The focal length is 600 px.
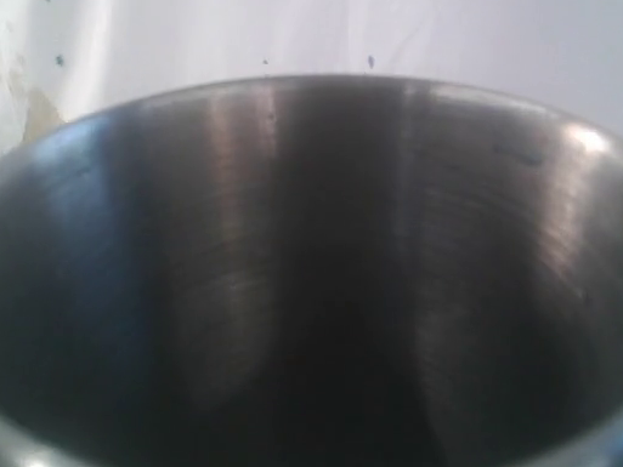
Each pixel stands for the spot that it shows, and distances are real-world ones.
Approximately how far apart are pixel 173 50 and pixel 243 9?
98 mm

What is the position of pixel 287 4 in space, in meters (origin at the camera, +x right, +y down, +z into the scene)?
(-0.022, -0.212, 0.541)

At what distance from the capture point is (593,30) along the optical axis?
44.3 cm

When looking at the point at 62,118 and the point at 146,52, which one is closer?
the point at 146,52

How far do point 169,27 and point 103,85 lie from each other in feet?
0.407

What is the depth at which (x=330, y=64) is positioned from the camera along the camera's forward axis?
0.547 metres

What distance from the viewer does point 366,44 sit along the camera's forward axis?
0.525m

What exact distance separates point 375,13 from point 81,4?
33.9cm

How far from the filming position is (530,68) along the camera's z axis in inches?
18.58

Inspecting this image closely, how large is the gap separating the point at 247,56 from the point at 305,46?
2.56 inches

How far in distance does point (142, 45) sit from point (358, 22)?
248 mm

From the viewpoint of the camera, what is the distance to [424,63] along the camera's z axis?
20.02 inches

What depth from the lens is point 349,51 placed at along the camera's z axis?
0.534m

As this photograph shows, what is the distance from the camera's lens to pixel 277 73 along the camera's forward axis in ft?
1.882

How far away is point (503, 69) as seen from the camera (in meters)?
0.481

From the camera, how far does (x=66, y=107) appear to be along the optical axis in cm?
71.7

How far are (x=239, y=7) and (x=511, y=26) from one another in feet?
0.825

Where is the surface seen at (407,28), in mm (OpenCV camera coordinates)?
(82, -175, 503)

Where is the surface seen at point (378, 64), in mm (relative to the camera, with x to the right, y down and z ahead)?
(60, -151, 527)
